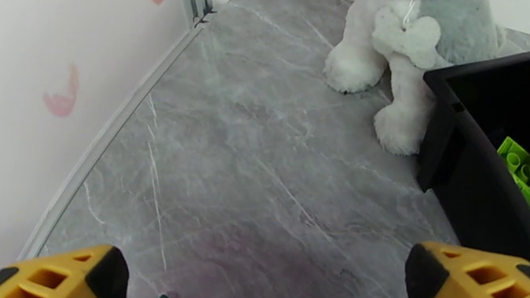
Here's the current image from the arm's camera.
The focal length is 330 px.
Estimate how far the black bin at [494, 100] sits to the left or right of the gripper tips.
Roughly 16.8 centimetres to the right for the black bin at [494, 100].
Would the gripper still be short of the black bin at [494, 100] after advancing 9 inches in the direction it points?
No.
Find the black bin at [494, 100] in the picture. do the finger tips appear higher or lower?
In the picture, the finger tips appear lower than the black bin at [494, 100].
